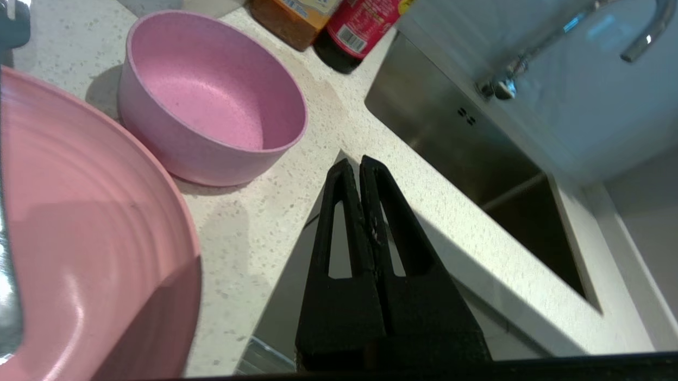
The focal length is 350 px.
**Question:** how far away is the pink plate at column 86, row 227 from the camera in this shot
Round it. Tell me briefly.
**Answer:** Depth: 0.17 meters.

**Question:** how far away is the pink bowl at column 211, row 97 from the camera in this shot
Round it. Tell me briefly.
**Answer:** Depth: 0.27 meters.

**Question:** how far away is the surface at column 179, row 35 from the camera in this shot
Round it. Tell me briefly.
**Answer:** Depth: 0.23 meters.

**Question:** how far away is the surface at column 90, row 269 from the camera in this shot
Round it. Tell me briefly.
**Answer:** Depth: 0.17 meters.

